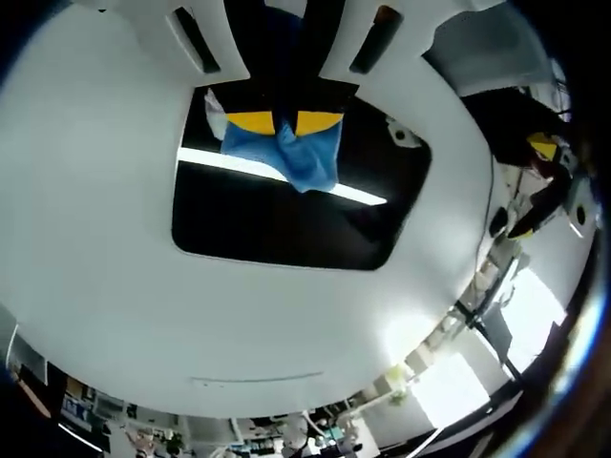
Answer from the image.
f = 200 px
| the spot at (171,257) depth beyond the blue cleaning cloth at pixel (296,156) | 1.6 inches. |
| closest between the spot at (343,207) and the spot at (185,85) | The spot at (185,85). |
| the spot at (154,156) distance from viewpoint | 4.5 inches. |
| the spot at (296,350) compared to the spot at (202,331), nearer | The spot at (202,331). |
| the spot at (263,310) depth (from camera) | 8.3 inches. |
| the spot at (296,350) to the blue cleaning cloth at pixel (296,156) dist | 11.7 inches. |
